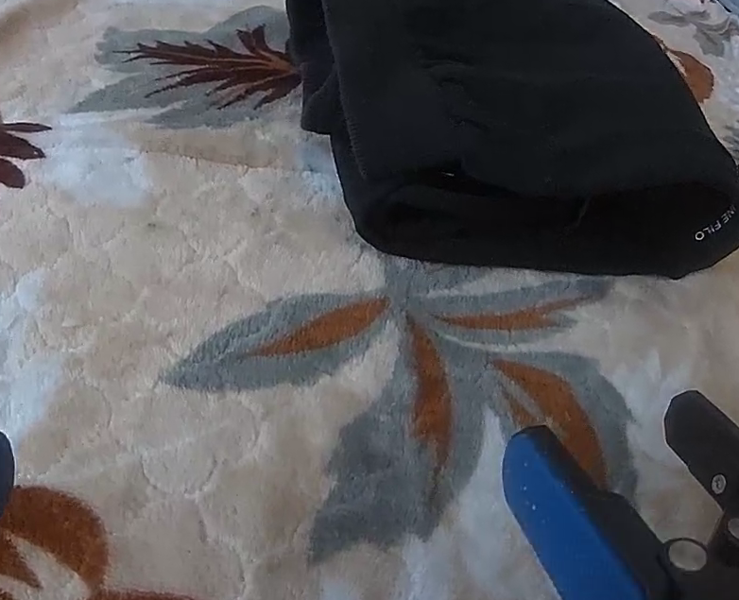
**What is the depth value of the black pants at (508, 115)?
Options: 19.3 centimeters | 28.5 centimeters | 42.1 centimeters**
19.3 centimeters

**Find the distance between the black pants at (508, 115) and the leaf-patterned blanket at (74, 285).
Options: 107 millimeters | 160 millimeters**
160 millimeters

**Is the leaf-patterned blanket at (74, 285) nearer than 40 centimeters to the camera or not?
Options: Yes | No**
Yes

